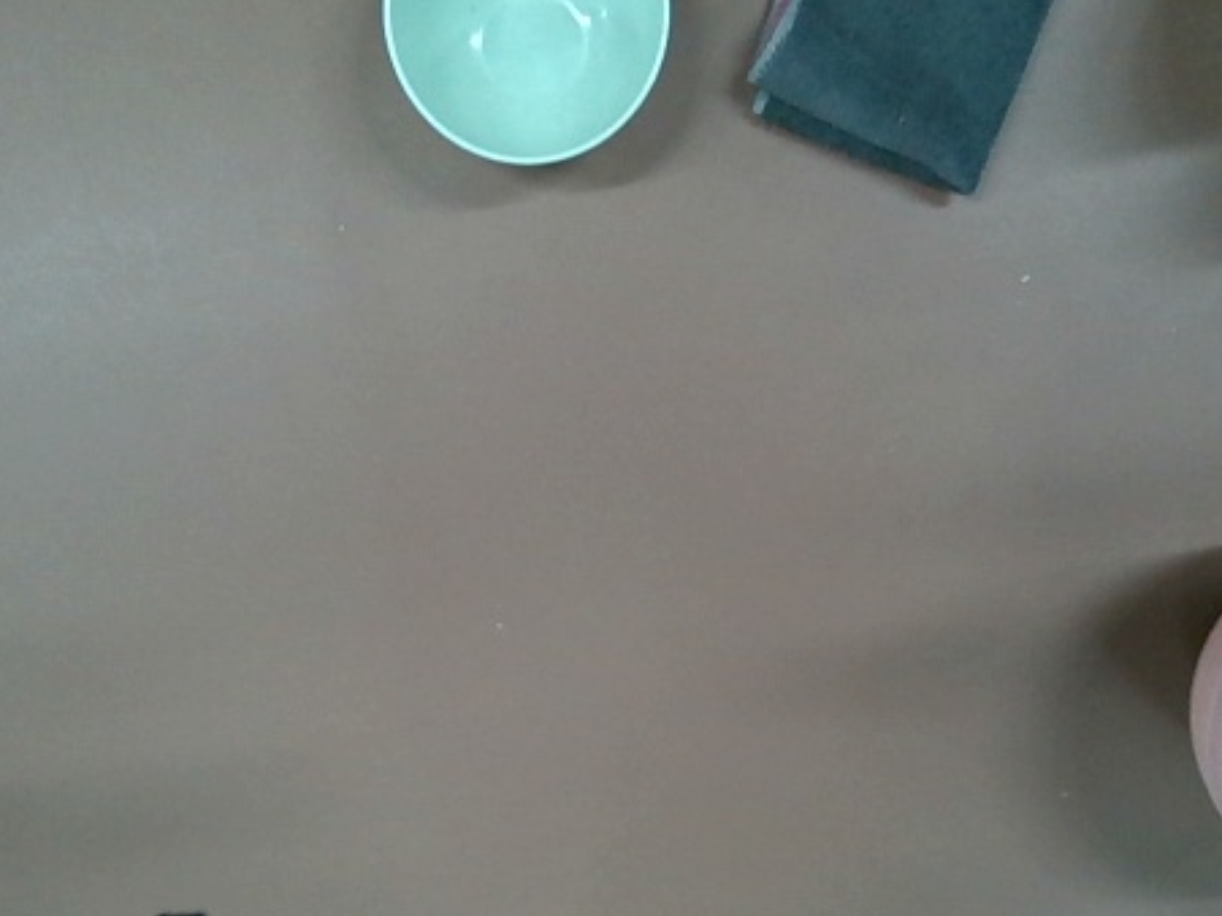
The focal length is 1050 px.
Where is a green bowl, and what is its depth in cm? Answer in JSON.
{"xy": [527, 17], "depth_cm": 47.6}
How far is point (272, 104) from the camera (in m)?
0.495
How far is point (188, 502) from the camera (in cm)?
53.9
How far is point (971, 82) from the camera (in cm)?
47.6
